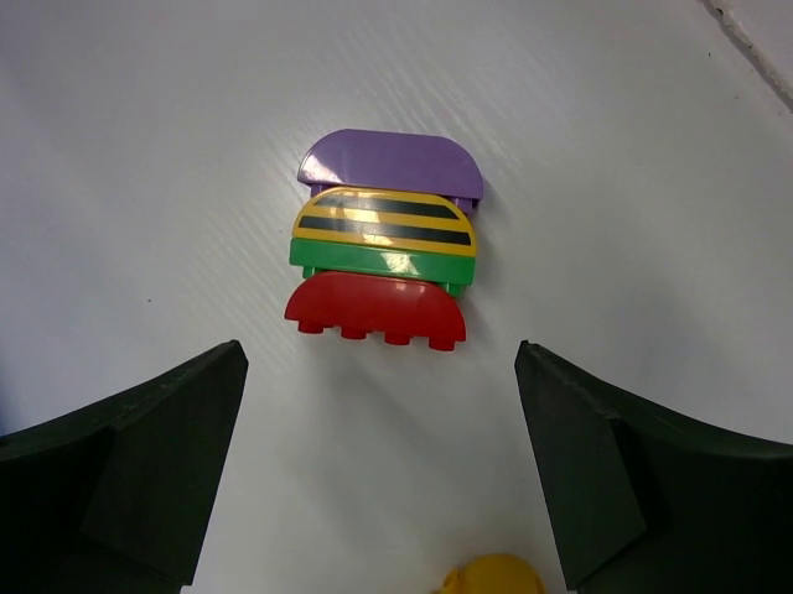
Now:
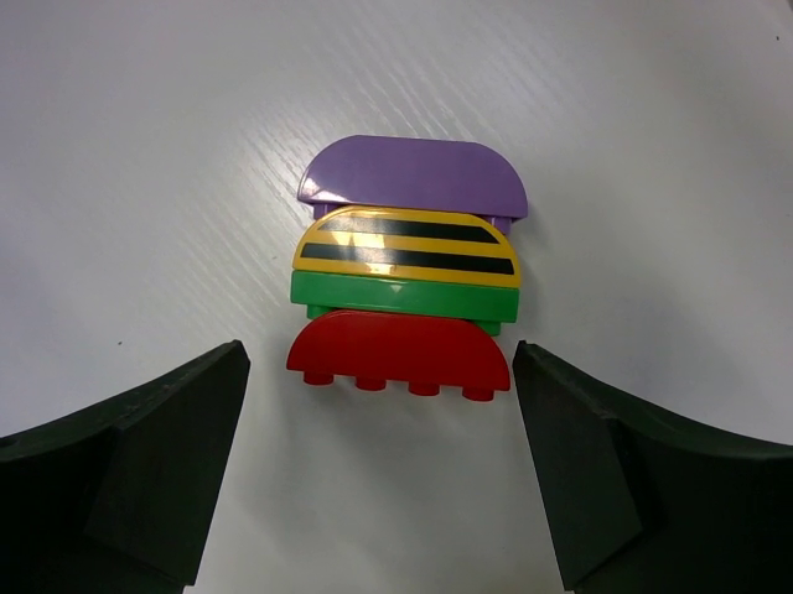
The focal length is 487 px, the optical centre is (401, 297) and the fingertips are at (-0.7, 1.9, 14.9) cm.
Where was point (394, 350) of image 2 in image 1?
[373, 305]
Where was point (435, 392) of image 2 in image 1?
[407, 342]
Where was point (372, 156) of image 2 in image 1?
[359, 145]
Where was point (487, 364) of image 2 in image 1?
[449, 319]
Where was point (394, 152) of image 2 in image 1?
[377, 143]
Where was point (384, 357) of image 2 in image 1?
[365, 311]
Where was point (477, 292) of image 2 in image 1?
[441, 259]
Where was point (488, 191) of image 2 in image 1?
[453, 176]
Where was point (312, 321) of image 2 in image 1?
[306, 279]
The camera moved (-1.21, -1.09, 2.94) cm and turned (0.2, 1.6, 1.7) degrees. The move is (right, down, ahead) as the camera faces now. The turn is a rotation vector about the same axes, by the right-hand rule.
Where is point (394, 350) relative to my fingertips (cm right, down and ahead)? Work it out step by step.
Same point in image 1: (373, 305)
Lens distortion: small
With the camera's turn undone = (373, 305) rotated by (-0.2, -1.6, -1.7) degrees = (360, 308)
Disparity in y = 308 - 350 = -42 px
Pixels from centre = 308 - 297 = 11 px
Depth = (focal length * move down - pixels from centre * move ahead) / disparity = (487 * (-1.09) - 11 * 2.94) / (-42) = (-530.83 - 32.34) / (-42) = -563.17 / (-42) = 13.4 cm
Right of the camera = (x - centre x) * depth / focal length = (394 - 401) * 13.4 / 487 = -0.2 cm
Down from the camera = (y - centre y) * depth / focal length = (350 - 297) * 13.4 / 487 = 1.5 cm
From the fingertips = (right, down, depth) - fingertips = (-0.2, 1.5, 13.4) - (-0.7, 1.9, 14.9) = (0.5, -0.4, -1.5) cm
Between the fingers? maybe
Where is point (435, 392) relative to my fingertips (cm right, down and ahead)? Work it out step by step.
Same point in image 1: (407, 342)
Lens distortion: small
With the camera's turn undone = (407, 342) rotated by (-0.2, -1.6, -1.7) degrees = (395, 344)
Disparity in y = 344 - 392 = -48 px
Pixels from centre = 344 - 297 = 47 px
Depth = (focal length * move down - pixels from centre * move ahead) / disparity = (487 * (-1.09) - 47 * 2.94) / (-48) = (-530.83 - 138.18) / (-48) = -669.01 / (-48) = 13.9 cm
Right of the camera = (x - centre x) * depth / focal length = (435 - 401) * 13.9 / 487 = 1.0 cm
Down from the camera = (y - centre y) * depth / focal length = (392 - 297) * 13.9 / 487 = 2.7 cm
From the fingertips = (right, down, depth) - fingertips = (1.0, 2.7, 13.9) - (-0.7, 1.9, 14.9) = (1.7, 0.8, -1.0) cm
Between the fingers? yes
